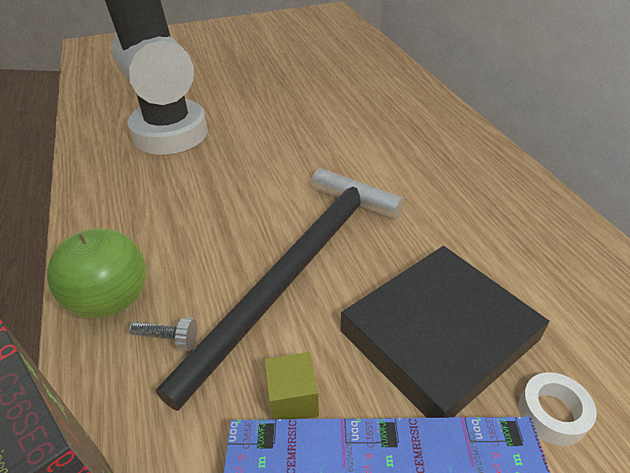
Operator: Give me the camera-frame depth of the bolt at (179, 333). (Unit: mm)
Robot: about 415mm
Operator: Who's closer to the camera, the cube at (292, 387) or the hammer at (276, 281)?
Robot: the cube
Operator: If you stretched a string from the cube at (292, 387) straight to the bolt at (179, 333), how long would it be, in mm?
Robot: about 115mm
